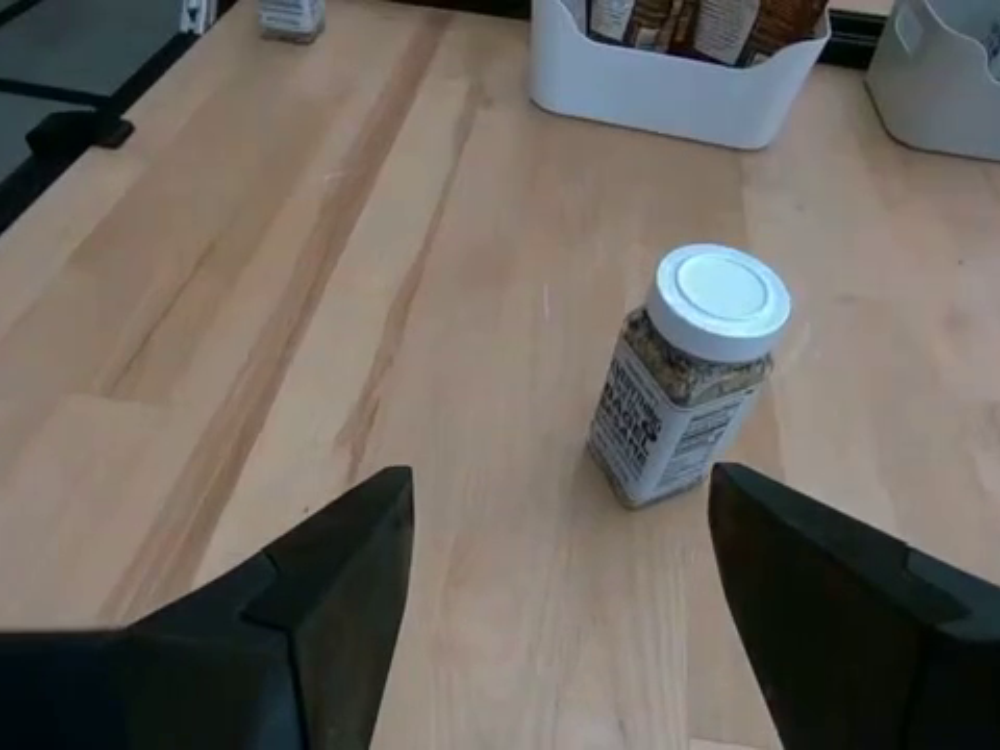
The jar at pixel (692,363) sits 13.0cm from the gripper's fingertips.
